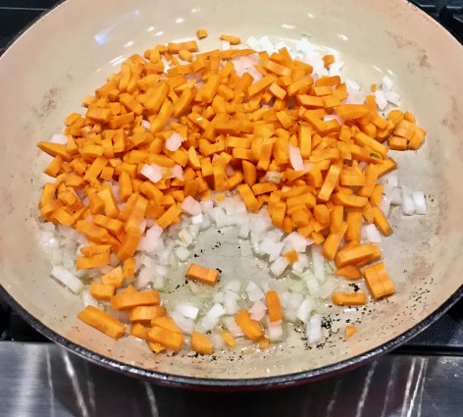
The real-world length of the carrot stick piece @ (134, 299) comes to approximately 25 millimeters.
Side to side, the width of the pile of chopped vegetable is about 222 millimeters.
